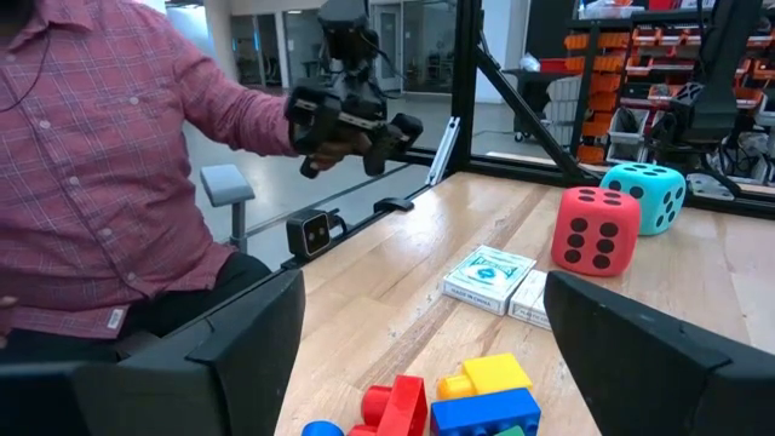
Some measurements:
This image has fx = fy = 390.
Prompt: Camera's-eye view: which sideways move, right or left, would carry the gripper clear of the blue brick at (482, 416)?
Response: Left.

Prompt: Would cropping away the left half of the photo leave the red die at (598, 216) in it?
Response: Yes.

Prompt: Does the red die at (598, 216) fall inside the left half of the frame?
Response: No.

Prompt: If the gripper pulled the blue brick at (482, 416) sideways toward itself, which way would the blue brick at (482, 416) slide, left or right, from the camera's view?
Response: Left.

